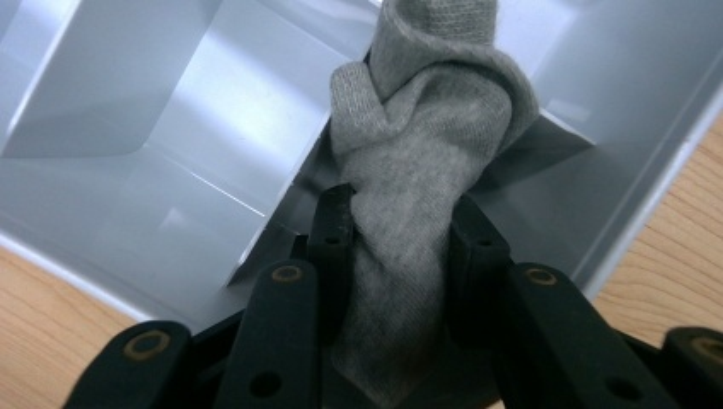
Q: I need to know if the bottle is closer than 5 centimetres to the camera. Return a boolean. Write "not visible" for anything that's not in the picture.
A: not visible
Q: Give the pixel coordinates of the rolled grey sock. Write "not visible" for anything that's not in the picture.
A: (x=427, y=126)
